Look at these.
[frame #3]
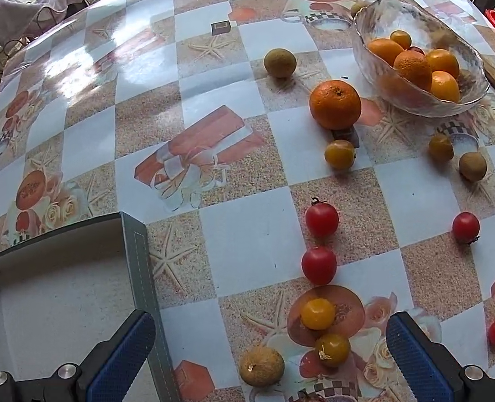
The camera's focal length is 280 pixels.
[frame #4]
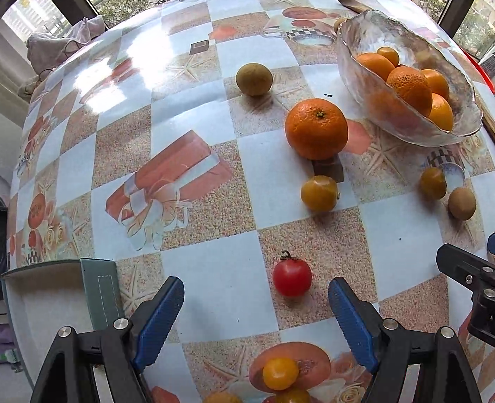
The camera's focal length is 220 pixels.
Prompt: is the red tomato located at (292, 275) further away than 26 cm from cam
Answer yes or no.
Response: no

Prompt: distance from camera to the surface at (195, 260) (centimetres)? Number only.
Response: 12.9

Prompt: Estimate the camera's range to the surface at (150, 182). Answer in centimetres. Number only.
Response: 14.7

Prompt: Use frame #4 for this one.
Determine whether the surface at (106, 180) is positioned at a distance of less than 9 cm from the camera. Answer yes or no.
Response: no

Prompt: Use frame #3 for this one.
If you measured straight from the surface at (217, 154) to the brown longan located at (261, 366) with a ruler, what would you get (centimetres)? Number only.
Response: 15.0

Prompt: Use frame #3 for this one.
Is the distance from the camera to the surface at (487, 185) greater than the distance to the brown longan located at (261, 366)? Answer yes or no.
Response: yes

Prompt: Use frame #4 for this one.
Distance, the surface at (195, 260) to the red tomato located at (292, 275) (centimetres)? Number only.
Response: 6.0

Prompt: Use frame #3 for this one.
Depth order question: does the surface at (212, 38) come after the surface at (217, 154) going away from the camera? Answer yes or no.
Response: yes

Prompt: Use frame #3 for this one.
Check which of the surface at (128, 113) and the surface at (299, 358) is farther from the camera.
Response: surface at (128, 113)

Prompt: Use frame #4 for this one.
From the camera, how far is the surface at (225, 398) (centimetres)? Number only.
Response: 9.2

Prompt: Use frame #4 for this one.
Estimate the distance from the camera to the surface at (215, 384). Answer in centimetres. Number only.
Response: 10.7

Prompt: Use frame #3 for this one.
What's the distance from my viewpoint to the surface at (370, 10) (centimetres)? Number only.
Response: 19.0

